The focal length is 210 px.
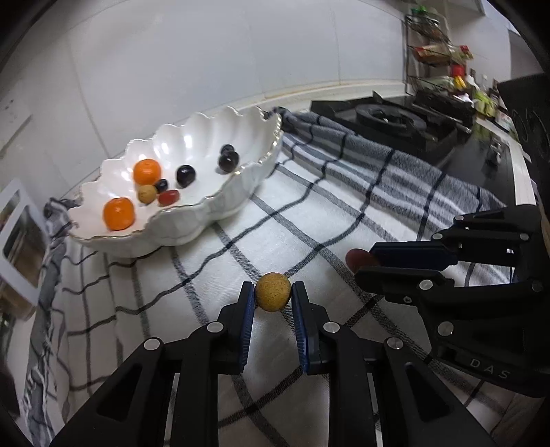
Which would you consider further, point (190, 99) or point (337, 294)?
point (190, 99)

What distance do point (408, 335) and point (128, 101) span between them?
471 millimetres

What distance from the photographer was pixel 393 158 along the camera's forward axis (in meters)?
0.191

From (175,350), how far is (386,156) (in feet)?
0.807

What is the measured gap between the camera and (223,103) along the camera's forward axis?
0.354 meters

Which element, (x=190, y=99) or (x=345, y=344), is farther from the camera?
(x=190, y=99)

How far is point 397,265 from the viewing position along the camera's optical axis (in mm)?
116

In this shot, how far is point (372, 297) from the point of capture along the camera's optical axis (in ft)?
0.448

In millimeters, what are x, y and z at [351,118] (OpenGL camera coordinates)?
(128, 185, -288)

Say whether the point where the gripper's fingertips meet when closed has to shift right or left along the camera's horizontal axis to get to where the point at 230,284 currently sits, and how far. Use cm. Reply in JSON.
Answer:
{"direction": "left", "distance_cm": 3.3}

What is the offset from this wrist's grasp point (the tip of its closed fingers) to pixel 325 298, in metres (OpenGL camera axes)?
(0.038, -0.011, -0.012)

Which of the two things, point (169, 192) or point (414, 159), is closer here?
point (414, 159)

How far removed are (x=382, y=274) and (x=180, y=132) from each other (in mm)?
357

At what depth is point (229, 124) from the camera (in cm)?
29.4

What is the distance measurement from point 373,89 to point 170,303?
762 mm

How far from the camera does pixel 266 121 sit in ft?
0.783

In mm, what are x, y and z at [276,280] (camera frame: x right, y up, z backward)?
(2, -26, -115)

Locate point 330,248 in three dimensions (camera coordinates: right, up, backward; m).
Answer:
(0.048, -0.012, -0.170)

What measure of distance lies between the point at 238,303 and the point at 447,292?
9.8 centimetres

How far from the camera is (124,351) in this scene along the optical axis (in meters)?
0.125

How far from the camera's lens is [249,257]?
0.582ft

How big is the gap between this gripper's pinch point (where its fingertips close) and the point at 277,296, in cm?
2.0

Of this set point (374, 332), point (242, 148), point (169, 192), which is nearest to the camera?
point (374, 332)

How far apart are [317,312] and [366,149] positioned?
19.9cm

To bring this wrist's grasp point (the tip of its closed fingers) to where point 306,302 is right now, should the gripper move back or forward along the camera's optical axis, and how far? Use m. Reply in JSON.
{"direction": "back", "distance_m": 0.033}

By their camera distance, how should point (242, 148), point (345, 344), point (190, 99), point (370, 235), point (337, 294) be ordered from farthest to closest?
point (190, 99) > point (242, 148) > point (370, 235) > point (337, 294) > point (345, 344)

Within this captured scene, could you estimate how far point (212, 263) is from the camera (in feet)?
0.582
